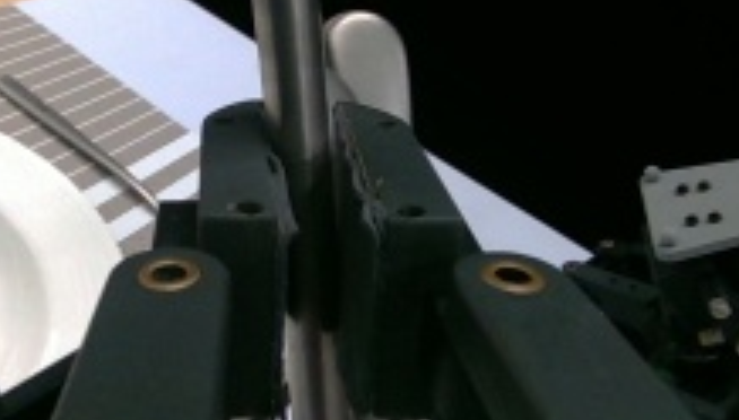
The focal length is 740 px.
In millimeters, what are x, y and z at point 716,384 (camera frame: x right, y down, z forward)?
(126, 64, 298)

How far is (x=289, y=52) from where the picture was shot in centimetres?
9.9

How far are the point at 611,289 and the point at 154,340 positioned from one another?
0.318 m

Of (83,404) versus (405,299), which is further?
(405,299)

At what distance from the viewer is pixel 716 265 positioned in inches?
11.33

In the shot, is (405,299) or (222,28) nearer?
(405,299)

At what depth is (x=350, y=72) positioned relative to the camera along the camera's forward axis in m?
0.149

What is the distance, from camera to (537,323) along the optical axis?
7.1 cm

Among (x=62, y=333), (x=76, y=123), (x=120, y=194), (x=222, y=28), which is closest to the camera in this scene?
(x=62, y=333)

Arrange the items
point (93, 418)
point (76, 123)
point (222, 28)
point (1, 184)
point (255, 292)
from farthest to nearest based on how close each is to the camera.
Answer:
point (222, 28)
point (76, 123)
point (1, 184)
point (255, 292)
point (93, 418)

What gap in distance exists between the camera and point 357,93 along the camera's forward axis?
0.150 m

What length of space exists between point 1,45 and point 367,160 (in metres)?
0.376

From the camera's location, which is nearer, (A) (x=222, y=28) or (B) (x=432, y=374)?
(B) (x=432, y=374)

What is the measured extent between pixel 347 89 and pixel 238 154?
0.057 m

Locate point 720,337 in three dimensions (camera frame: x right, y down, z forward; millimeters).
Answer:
(125, 45, 291)

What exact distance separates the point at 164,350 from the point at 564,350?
3.4cm

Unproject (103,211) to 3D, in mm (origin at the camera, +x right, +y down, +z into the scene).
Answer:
(-125, 1, 331)

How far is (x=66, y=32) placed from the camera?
0.431 metres

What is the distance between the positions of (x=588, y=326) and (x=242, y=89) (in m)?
0.412

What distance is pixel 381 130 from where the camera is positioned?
10.5 cm

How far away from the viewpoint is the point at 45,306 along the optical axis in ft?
0.825

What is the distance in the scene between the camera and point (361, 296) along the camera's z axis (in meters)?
0.090

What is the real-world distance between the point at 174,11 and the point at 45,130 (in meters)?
0.178
